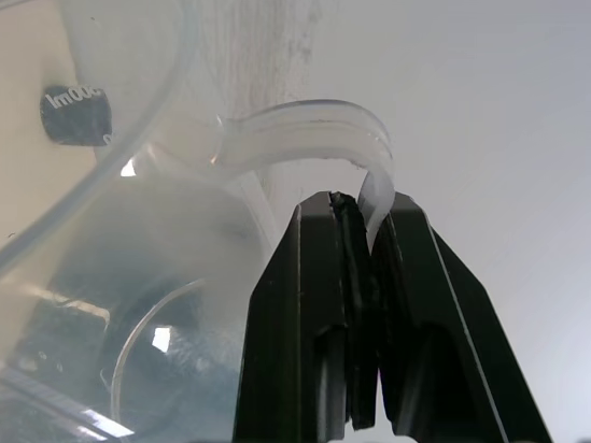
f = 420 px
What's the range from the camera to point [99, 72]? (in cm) Somewhere near 18.6 centimetres.
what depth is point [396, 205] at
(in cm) Approximately 7.4 centimetres.
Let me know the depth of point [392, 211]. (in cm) I'd estimate 7.3 centimetres.
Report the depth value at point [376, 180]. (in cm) 7.5 centimetres from the camera.
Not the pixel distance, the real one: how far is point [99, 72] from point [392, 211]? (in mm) ~167 millimetres
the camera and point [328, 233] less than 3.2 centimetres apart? No.
